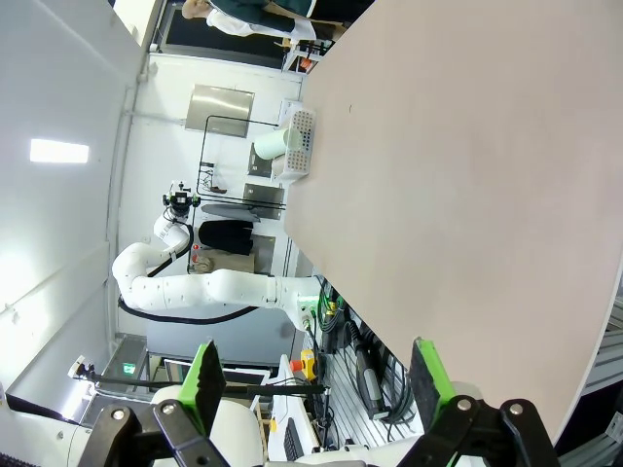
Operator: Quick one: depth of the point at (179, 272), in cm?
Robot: roughly 417.5 cm
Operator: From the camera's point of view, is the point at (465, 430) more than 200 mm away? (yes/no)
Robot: no
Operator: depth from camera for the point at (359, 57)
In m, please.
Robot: roughly 0.657 m
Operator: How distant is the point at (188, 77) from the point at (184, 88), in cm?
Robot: roughly 13.9 cm
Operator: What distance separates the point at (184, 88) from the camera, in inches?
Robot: roughly 143.0 in
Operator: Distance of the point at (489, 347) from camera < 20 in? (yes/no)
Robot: yes
